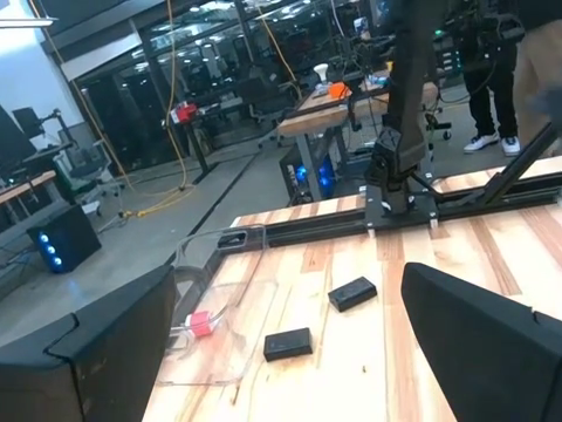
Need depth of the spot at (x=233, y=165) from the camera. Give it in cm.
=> 505.8 cm.
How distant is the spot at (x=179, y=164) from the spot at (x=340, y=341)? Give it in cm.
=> 487.8 cm.
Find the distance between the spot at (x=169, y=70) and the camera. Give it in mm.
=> 4677 mm.
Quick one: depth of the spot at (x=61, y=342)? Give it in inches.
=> 2.4 in.
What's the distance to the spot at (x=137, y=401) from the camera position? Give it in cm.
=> 7.9 cm.
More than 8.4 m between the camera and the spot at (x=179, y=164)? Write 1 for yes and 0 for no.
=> 0
